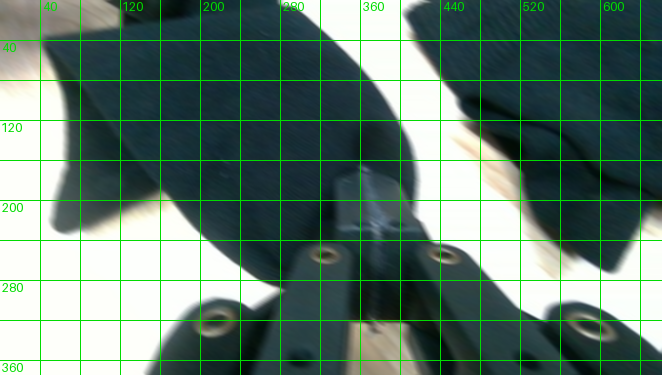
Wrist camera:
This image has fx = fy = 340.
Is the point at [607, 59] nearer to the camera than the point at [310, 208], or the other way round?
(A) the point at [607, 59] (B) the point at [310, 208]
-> B
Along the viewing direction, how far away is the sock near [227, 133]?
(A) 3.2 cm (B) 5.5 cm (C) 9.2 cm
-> C
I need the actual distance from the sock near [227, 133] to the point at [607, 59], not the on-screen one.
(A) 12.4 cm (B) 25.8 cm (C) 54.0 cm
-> A
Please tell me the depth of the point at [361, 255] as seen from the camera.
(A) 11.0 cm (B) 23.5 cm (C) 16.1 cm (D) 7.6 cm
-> D
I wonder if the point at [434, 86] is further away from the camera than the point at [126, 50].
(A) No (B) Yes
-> B
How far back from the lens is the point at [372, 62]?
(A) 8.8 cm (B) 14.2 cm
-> B
